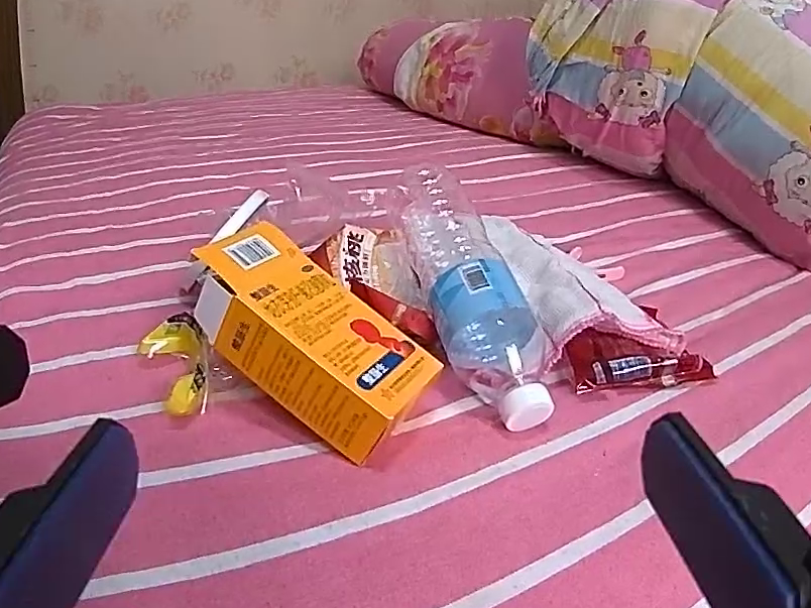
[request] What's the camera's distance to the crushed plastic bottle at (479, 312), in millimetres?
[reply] The camera is separated from the crushed plastic bottle at (479, 312) by 378 mm.
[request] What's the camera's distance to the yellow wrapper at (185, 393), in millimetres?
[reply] The camera is separated from the yellow wrapper at (185, 393) by 350 mm.
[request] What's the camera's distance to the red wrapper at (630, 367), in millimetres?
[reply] The camera is separated from the red wrapper at (630, 367) by 393 mm.
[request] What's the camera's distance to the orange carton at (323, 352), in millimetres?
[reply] The camera is separated from the orange carton at (323, 352) by 332 mm.
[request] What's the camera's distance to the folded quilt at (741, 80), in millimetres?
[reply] The camera is separated from the folded quilt at (741, 80) by 633 mm.
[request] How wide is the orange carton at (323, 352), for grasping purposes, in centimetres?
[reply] The span of the orange carton at (323, 352) from edge to edge is 8.0 cm.
